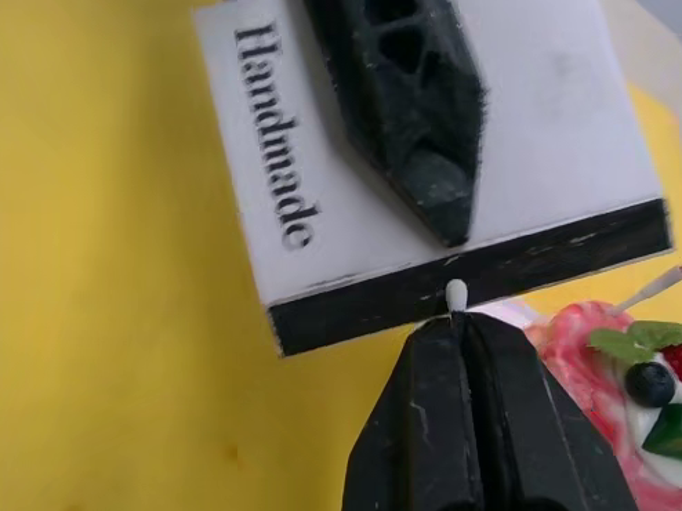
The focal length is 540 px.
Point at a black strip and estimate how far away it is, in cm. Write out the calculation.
Position in the image: (522, 264)
Opposite edges: (277, 332), (665, 224)
Apparent size = √((665 - 277)² + (332 - 224)²) = 403 px
True size ≈ 8.3 cm
Distance from the camera = focal length · true size / apparent size = 540 · 8.3 / 403 = 11.1 cm
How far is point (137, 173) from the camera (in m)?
0.164
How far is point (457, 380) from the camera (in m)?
0.075
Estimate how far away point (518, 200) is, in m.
0.107
